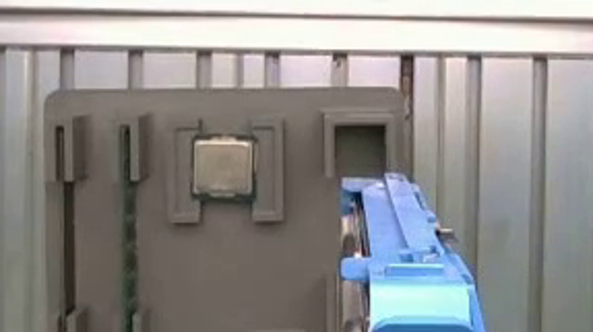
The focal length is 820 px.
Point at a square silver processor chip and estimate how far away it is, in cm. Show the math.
Position in the image: (220, 157)
Endpoints: (193, 168), (255, 168)
Apparent size = 255 - 193 = 62 px
Physical size ~ 3.5 cm
Distance from the camera = focal length * physical size / apparent size = 820 * 3.5 / 62 = 46.3 cm
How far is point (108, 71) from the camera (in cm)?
47.8
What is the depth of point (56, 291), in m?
0.458
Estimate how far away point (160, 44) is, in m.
0.480
